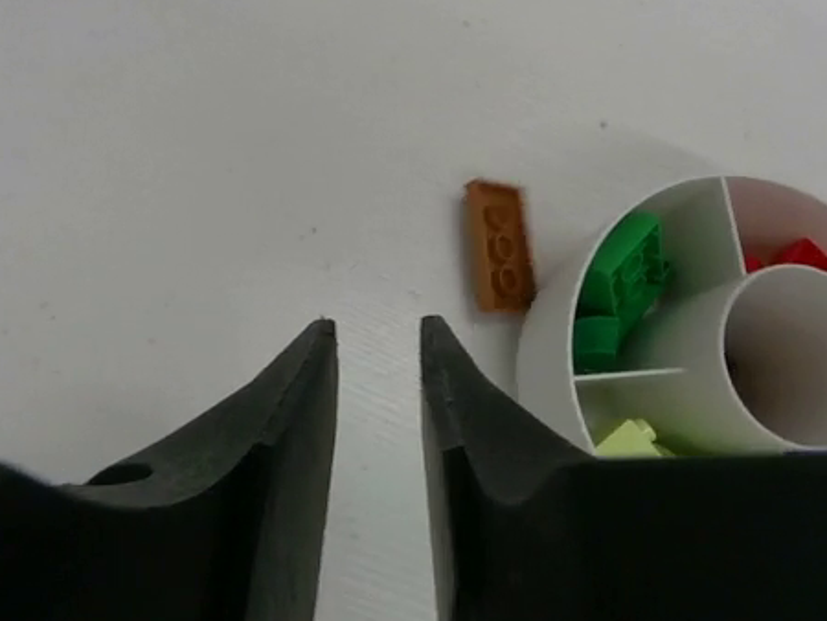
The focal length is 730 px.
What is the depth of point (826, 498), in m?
0.033
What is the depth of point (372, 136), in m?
0.369
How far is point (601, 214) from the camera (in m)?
0.373
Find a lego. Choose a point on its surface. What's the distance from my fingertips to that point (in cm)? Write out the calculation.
Where the fingertips would meet: pixel (378, 334), depth ≈ 14.9 cm
Lego: pixel (504, 280), depth ≈ 35.3 cm
Forward = object depth - fingertip depth = 35.3 - 14.9 = 20.4 cm
Right of the fingertips ≈ 5.4 cm
Down from the fingertips ≈ 0.0 cm
Distance = √(forward² + right² + down²) = √(20.4² + 5.4² + 0.0²) = 21.1 cm
